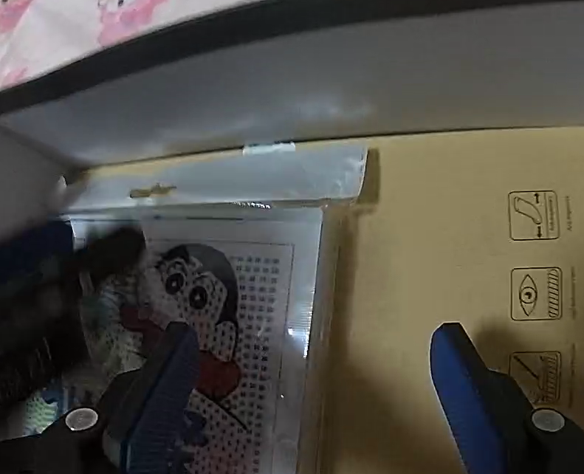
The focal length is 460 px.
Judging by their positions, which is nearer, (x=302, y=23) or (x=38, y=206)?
(x=302, y=23)

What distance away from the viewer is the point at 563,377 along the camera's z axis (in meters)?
0.12

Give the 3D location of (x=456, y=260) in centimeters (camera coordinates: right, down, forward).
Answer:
(5.5, 0.8, 14.7)

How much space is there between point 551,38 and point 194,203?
0.470 ft

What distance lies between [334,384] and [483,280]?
61 mm

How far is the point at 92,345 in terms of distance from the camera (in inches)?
7.11

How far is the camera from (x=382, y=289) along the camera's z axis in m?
0.15

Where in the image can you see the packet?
[238, 341]

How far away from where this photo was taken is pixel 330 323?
15.4 centimetres

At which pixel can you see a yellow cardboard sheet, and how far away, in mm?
(467, 252), 146 mm

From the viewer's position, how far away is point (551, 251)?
0.438 ft

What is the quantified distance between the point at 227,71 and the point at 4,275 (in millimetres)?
118

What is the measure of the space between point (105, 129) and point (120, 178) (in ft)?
0.12

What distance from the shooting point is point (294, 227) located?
15.5 cm

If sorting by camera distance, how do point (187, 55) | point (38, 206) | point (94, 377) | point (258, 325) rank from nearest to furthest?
point (187, 55), point (258, 325), point (94, 377), point (38, 206)

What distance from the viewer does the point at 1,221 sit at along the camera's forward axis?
20.1 centimetres

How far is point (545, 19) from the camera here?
0.301ft

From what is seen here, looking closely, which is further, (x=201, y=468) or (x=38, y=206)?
(x=38, y=206)

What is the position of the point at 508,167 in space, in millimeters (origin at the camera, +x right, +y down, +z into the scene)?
(76, -24, 146)
